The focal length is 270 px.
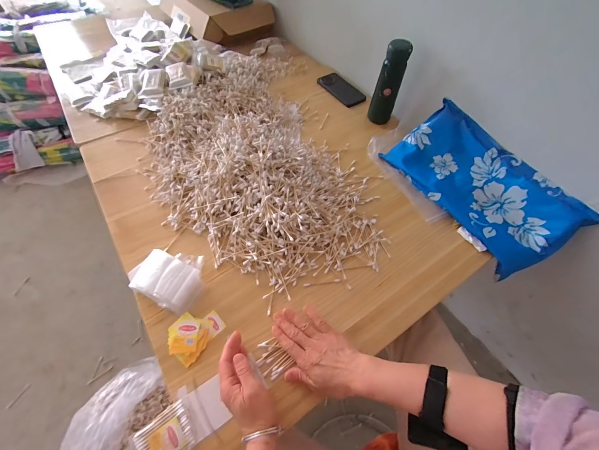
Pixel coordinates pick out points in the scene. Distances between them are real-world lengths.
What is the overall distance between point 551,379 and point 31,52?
2115 millimetres

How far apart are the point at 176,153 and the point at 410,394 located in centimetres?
62.7

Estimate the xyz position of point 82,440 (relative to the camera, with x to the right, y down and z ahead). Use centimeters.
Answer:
(-48.5, 48.2, 59.6)

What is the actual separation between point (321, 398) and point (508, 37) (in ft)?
2.085

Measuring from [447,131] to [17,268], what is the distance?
4.734 feet

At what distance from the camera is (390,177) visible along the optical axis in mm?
587

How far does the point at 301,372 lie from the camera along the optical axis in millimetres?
392

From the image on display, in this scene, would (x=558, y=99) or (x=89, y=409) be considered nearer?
(x=558, y=99)

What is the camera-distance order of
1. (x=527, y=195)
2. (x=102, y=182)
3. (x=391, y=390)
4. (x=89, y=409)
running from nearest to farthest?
(x=391, y=390), (x=527, y=195), (x=102, y=182), (x=89, y=409)

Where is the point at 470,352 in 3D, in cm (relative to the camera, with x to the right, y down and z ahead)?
(48.5, 36.2, 75.2)

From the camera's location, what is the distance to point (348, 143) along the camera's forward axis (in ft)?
2.171

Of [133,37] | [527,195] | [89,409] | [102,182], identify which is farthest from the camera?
[133,37]

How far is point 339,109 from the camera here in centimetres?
72.4

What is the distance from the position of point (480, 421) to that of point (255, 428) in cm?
25.3

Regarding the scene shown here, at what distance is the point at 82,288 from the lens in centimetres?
91.8

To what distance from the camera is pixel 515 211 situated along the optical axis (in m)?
0.486

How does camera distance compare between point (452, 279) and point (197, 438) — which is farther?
point (452, 279)

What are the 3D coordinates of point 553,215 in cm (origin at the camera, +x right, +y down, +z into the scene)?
(42.8, -1.6, 44.7)

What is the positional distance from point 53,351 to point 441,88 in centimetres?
135.0

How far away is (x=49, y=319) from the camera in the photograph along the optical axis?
891 mm

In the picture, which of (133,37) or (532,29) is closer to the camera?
(532,29)

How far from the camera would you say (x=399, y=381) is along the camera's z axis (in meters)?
0.336

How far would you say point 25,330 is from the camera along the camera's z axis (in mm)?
865
